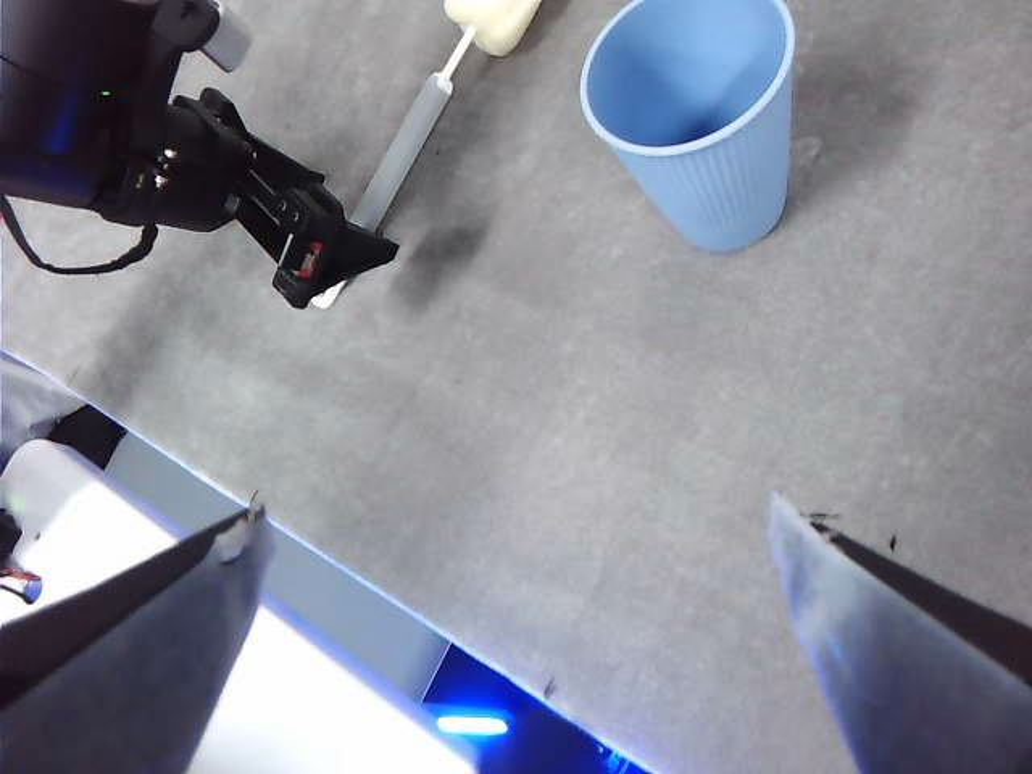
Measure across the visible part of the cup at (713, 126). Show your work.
Actual size ≈ 8.0 cm
Opposite edges: (590, 126), (790, 126)
Size in the image = 790 − 590 = 200 px
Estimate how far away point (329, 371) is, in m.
0.45
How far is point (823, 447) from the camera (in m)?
0.32
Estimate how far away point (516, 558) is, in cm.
36.5
